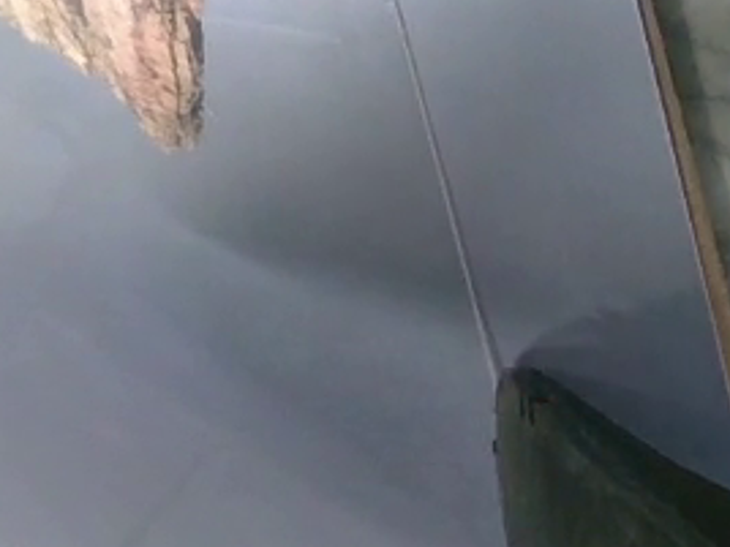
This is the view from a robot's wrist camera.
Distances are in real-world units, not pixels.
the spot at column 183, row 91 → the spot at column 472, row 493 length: 7.0cm.
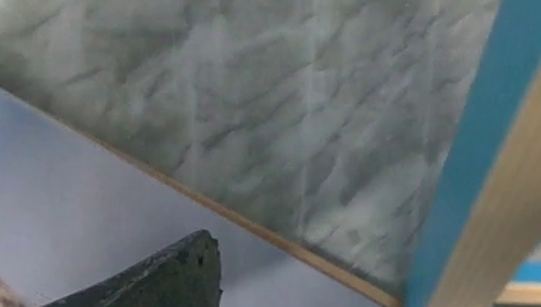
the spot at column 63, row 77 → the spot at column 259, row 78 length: 4.2cm.
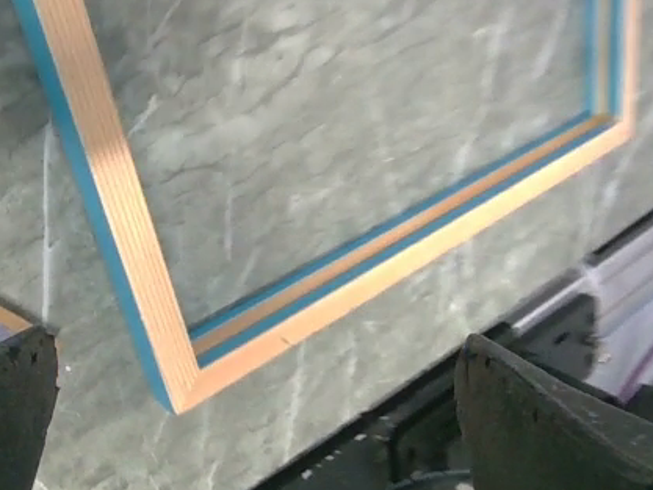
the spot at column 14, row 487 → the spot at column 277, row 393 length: 20.9cm.
